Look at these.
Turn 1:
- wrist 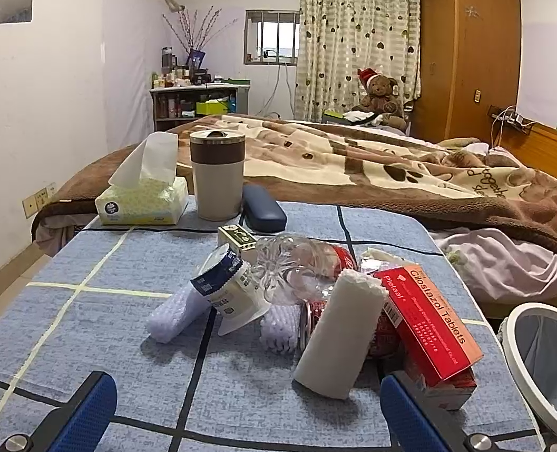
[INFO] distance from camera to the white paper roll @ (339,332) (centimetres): 22
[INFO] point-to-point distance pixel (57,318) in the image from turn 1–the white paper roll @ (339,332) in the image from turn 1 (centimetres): 28
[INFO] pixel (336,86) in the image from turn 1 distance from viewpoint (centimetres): 254
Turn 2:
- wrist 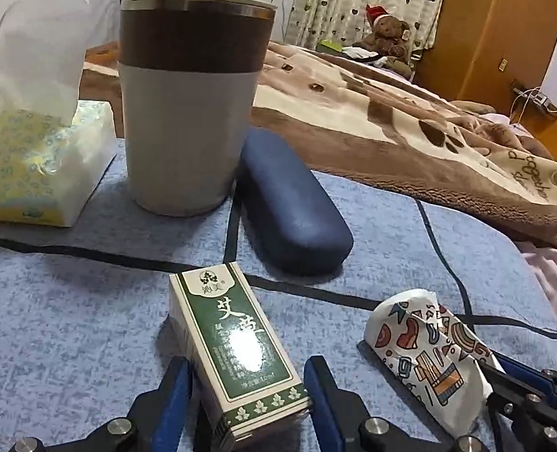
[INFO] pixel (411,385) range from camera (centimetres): 13
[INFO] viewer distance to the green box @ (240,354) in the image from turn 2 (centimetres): 10
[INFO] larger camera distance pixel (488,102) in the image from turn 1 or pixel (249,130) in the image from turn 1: pixel (488,102) in the image from turn 1
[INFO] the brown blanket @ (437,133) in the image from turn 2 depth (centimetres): 71
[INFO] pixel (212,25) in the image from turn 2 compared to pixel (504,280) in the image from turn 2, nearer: pixel (212,25) in the image from turn 2
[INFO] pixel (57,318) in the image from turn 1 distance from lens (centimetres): 27
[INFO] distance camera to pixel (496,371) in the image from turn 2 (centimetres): 12
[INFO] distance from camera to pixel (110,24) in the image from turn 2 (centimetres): 157
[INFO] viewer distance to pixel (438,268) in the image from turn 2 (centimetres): 21
